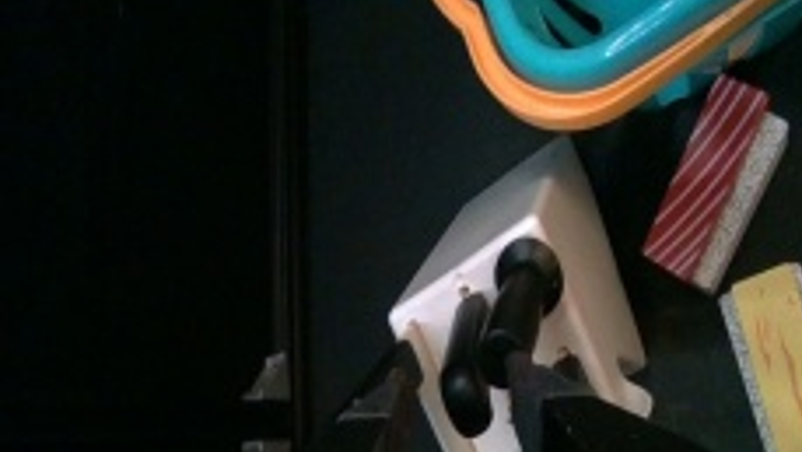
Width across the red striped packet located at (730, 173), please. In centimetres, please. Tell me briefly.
Best guess: 3.9 centimeters.
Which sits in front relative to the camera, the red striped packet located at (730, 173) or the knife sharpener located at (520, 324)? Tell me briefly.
Looks like the knife sharpener.
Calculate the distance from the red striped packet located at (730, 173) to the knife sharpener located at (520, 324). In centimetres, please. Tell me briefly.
Best guess: 16.0 centimeters.
